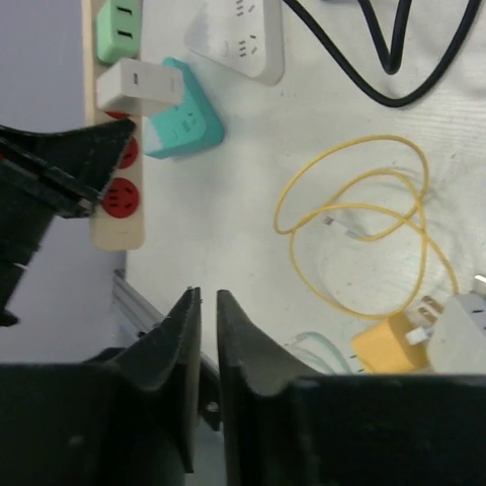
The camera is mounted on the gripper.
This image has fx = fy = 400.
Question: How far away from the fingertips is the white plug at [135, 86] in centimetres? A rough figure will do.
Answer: About 22 centimeters from the white plug at [135, 86].

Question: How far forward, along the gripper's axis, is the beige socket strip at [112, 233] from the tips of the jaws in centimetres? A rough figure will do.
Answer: Looks like 16 centimeters.

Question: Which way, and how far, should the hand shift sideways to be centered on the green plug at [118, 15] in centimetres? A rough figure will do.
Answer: Approximately 7 centimeters to the left.

